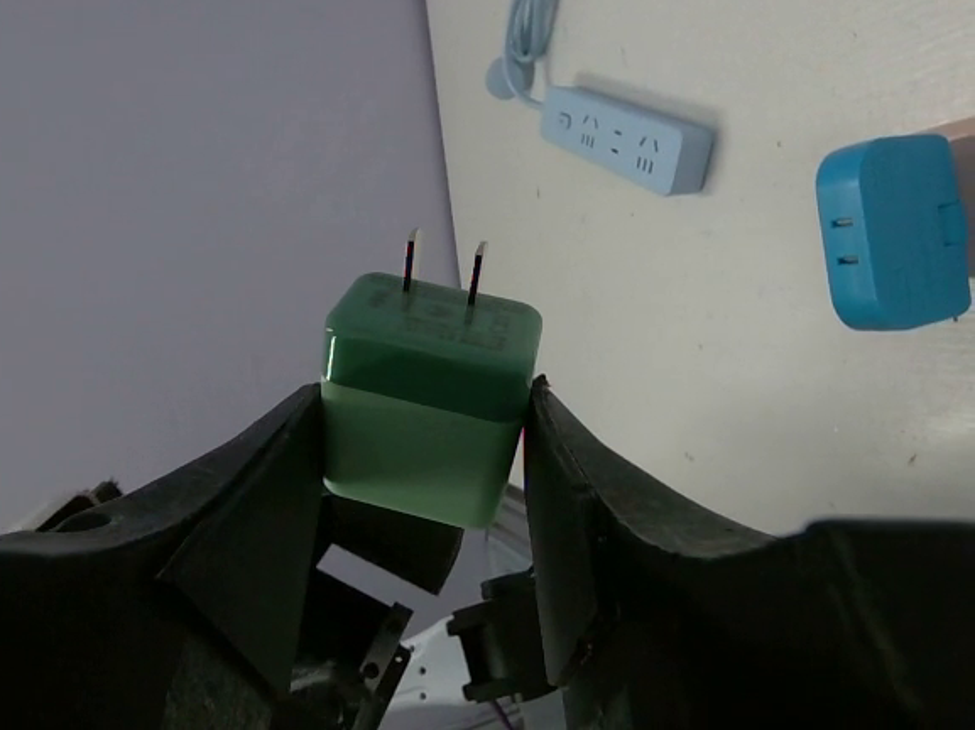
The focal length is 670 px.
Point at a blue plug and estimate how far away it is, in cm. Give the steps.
Pixel: (894, 223)
Endpoints: (881, 138), (908, 329)
Span in the image = √((908 − 881)² + (329 − 138)²) = 193 px
Physical span ≈ 6.3 cm
Depth = focal length × physical span / span in the image = 670 × 6.3 / 193 = 21.9 cm
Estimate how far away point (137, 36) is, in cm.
73.1
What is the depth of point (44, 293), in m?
0.689
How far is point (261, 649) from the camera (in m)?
0.096
